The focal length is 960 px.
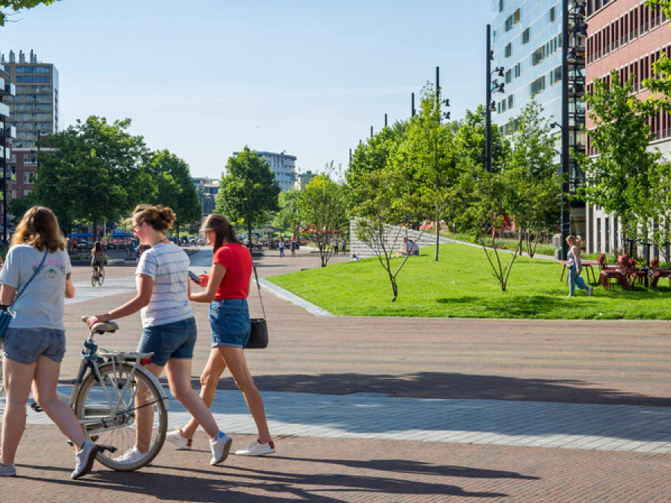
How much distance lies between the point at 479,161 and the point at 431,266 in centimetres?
3418

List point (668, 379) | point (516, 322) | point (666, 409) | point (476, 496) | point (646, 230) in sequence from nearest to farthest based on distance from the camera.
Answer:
point (476, 496)
point (666, 409)
point (668, 379)
point (516, 322)
point (646, 230)

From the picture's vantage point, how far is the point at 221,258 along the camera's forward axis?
6980 millimetres

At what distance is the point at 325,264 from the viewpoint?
4845cm

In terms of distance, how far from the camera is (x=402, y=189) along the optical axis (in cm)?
4977

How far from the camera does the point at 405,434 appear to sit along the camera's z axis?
26.3 ft

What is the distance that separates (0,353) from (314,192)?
50712 mm

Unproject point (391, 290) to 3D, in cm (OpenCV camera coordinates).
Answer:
(166, 115, 2853)

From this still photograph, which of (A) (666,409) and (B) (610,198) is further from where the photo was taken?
(B) (610,198)

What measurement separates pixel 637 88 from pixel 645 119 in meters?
22.9

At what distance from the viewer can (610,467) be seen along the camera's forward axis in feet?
22.1

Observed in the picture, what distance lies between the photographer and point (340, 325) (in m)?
19.9

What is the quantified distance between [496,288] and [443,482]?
21.0 metres

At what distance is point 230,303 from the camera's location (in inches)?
279

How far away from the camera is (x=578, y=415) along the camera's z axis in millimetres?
8903

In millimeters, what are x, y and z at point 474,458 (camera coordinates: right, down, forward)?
(1019, 1518, 7074)

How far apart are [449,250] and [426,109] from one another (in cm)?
722

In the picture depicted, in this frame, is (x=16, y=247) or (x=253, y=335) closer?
(x=16, y=247)

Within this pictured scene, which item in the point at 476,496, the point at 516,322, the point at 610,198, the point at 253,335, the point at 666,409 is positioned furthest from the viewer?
the point at 610,198

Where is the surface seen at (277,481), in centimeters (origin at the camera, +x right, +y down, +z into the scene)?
(-38, 154, 640)

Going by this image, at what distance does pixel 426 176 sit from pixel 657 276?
21945mm

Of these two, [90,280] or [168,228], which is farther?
[90,280]

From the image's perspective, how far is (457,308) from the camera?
22.8 meters
